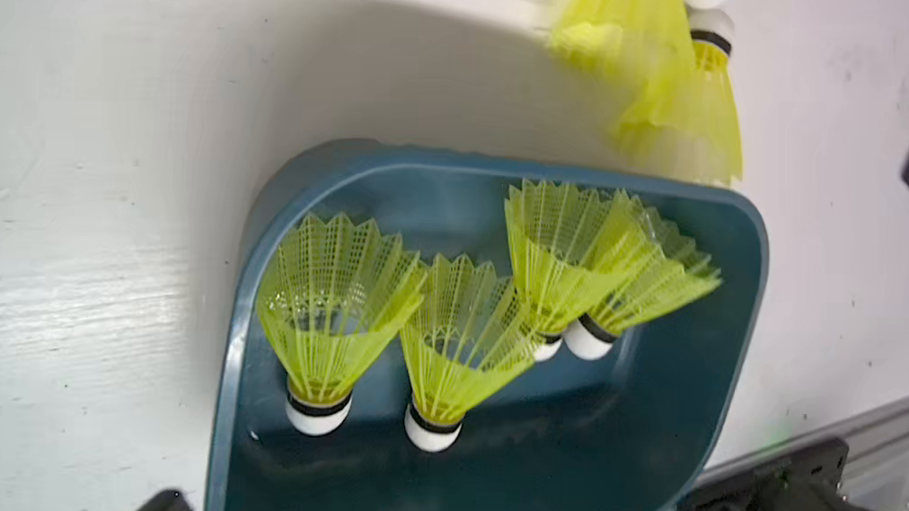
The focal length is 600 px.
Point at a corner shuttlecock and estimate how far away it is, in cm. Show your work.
Position in the image: (579, 245)
Edge pixels: (515, 275), (649, 240)
Apparent size = √((649 − 515)² + (275 − 240)²) = 138 px
Physical size ≈ 6.1 cm
Depth = focal length × physical size ÷ apparent size = 600 × 6.1 ÷ 138 = 26.5 cm
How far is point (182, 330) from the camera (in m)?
0.23
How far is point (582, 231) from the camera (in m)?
0.26
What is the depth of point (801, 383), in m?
0.47
